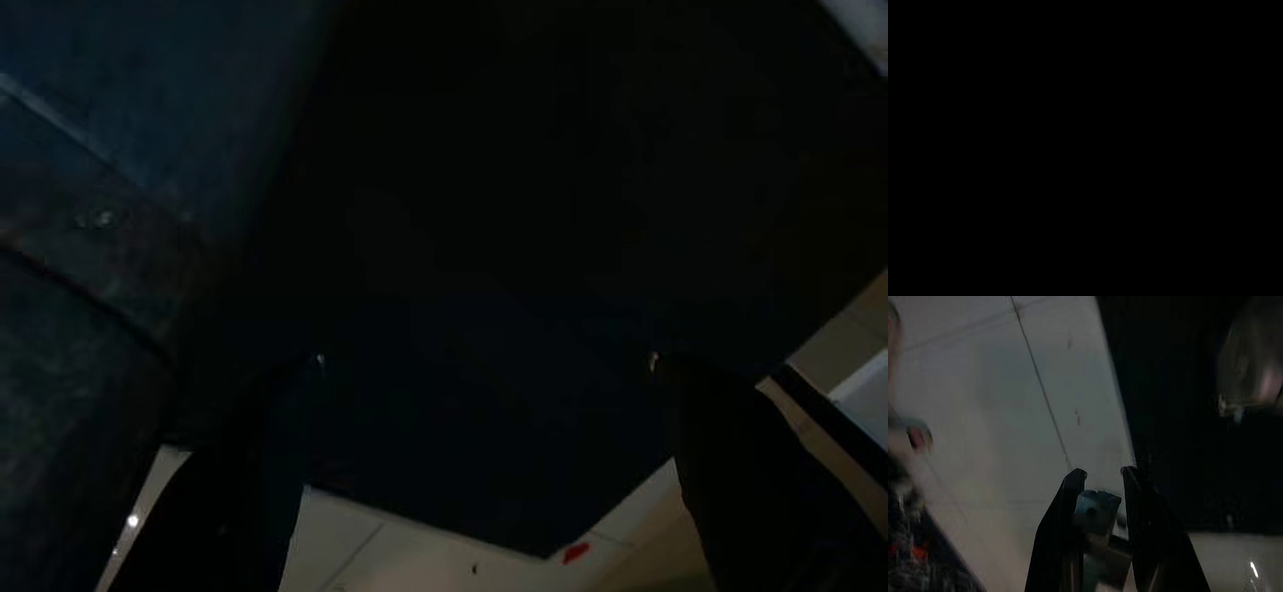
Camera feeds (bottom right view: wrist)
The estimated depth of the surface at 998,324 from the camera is 54.5 cm.
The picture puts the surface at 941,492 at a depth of 92.4 cm.
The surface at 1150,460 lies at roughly 61.8 cm from the camera.
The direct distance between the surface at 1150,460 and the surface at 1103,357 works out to 26.9 cm.
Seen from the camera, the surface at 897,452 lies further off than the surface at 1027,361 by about 28.8 cm.
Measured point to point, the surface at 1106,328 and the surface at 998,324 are 24.2 cm apart.
